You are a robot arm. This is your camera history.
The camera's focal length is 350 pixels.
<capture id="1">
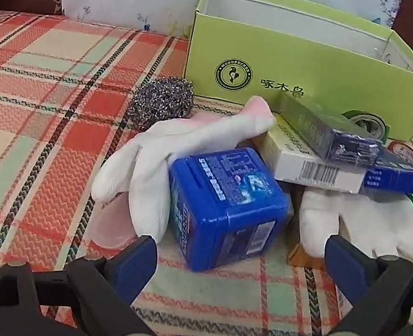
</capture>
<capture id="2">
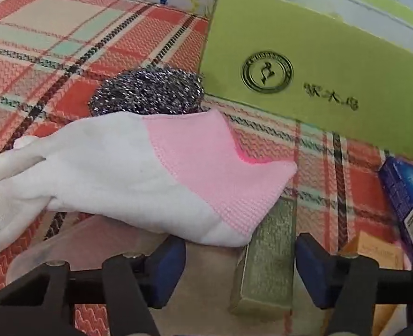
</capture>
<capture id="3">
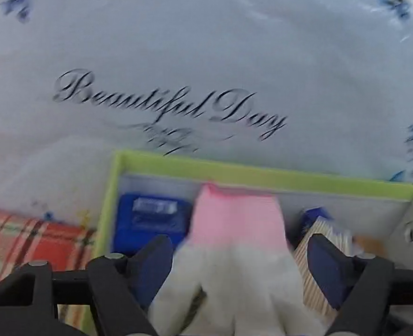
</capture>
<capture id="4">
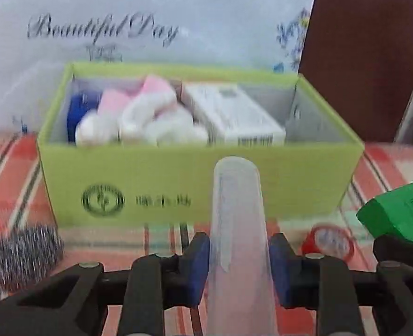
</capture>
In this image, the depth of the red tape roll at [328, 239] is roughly 30.3 centimetres.
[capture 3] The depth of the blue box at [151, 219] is 25.5 centimetres.
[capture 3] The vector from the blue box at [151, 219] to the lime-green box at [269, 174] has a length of 9.7 centimetres.
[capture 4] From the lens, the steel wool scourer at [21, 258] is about 21.7 centimetres away.
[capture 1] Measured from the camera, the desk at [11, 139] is 25.7 centimetres away.
